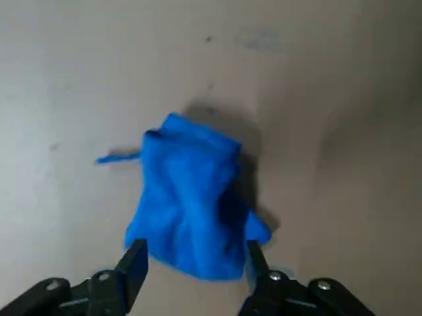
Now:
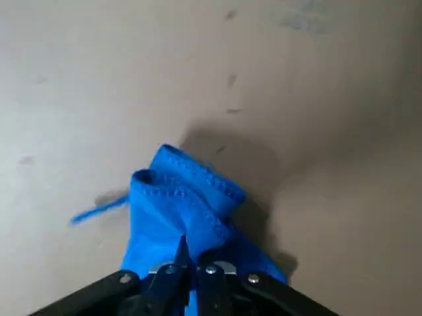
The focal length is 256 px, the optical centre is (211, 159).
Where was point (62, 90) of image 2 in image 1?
[73, 96]
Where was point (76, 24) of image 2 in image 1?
[85, 47]
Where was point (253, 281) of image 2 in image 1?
on the gripper
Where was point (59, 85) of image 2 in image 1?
[71, 93]
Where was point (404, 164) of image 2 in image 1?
[345, 154]
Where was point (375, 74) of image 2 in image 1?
[314, 82]
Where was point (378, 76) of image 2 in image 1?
[316, 84]
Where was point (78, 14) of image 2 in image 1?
[87, 40]
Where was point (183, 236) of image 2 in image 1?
moved
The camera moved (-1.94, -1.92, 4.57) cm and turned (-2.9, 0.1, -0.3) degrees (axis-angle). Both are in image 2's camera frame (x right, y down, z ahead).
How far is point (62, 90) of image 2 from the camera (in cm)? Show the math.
Same point in image 1: (73, 96)
Lens distortion: small
Without the rotation = (73, 96) rotated by (2.9, -0.1, 0.3) degrees = (71, 81)
Parallax in x = 71 - 62 = 9 px, too small to triangulate
Depth by eye ≈ 16.3 cm
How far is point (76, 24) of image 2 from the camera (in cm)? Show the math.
Same point in image 1: (85, 47)
Lens distortion: small
Without the rotation = (85, 47) rotated by (2.9, -0.1, 0.3) degrees = (82, 30)
Parallax in x = 82 - 76 = 6 px, too small to triangulate
Depth by eye ≈ 15.1 cm
